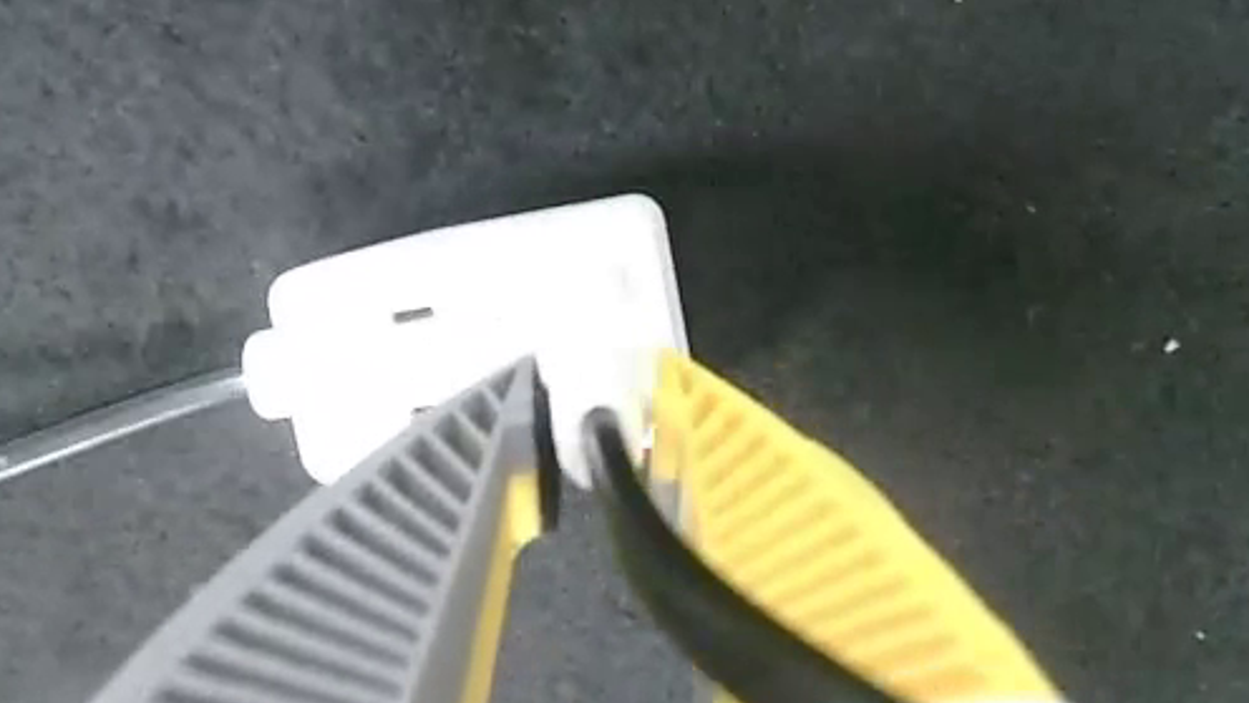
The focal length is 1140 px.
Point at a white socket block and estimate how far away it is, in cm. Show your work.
Pixel: (479, 316)
Edge pixels: (253, 407), (684, 325)
Size in pixels = sqrt((684 - 253)^2 + (407 - 325)^2) = 439 px
Actual size ≈ 5.4 cm
Distance = focal length * actual size / size in pixels = 1140 * 5.4 / 439 = 14.0 cm
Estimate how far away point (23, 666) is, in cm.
17.9
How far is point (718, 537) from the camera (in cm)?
10.5
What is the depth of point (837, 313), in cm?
15.4
